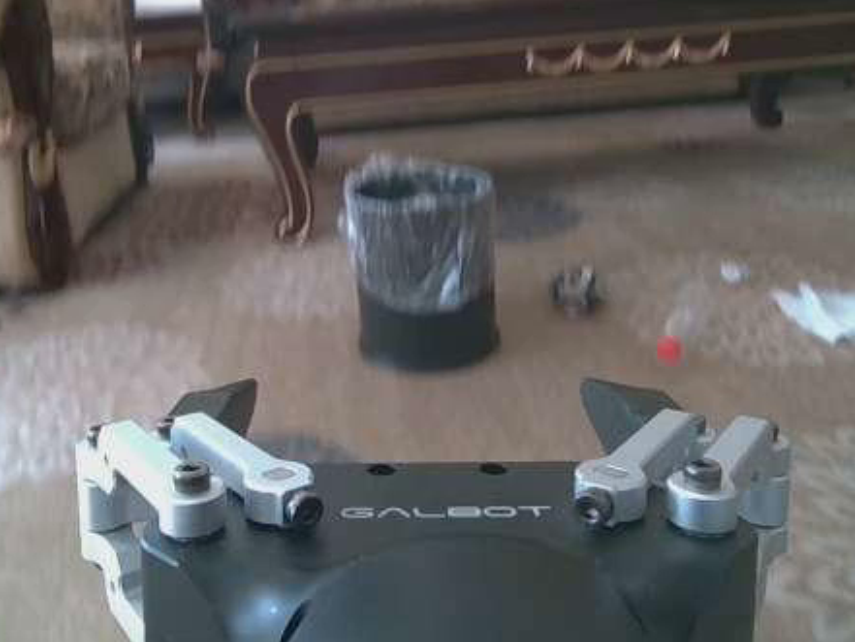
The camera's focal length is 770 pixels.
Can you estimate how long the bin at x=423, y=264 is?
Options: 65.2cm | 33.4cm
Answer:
33.4cm
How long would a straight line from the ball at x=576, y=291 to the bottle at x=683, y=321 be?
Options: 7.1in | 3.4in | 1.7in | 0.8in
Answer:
7.1in
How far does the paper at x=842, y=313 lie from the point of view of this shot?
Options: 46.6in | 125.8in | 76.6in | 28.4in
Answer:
46.6in
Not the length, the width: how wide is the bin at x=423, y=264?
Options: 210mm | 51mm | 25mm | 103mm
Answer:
210mm
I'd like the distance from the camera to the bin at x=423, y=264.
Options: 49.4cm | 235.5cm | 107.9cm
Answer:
107.9cm
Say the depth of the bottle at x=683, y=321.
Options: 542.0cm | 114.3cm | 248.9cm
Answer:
114.3cm
